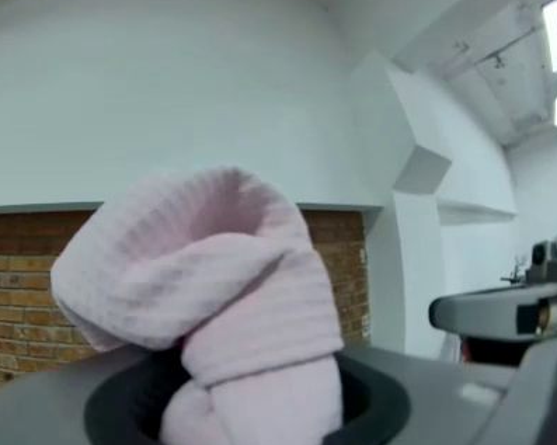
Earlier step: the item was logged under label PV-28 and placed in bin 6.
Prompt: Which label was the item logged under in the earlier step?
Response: PV-28

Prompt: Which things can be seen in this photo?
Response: There is a pink cloth, a dark round-edged object around its base, a grey surface, a brick wall, white walls and part of some grey equipment on the right.

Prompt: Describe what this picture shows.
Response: A bunched, textured pink cloth rises from a dark rounded object in a white-walled room with a strip of brick wall behind it.

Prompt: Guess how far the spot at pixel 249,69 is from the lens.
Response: That's 729 mm.

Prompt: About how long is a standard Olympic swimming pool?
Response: A standard Olympic swimming pool is 50 metres long.

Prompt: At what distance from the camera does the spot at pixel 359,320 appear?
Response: It's roughly 936 mm from the lens.

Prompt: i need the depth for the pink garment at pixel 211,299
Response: 71 mm, roughly.

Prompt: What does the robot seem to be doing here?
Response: It seems to be handling a piece of bunched-up fabric.

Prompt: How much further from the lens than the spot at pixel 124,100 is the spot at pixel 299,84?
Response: About 339 mm.

